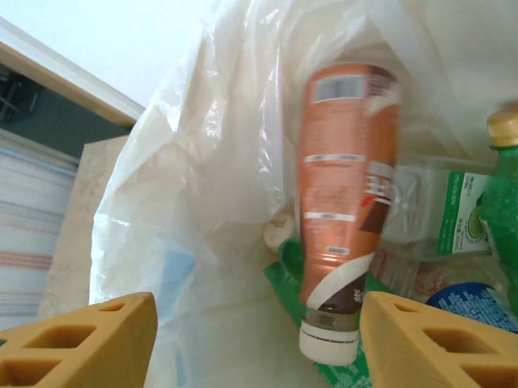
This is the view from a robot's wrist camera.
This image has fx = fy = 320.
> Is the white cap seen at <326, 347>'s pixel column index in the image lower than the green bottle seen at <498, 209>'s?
yes
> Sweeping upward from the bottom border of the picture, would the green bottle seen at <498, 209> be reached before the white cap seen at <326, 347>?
no
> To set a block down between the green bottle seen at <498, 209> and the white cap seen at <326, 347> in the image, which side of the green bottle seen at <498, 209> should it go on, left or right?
left
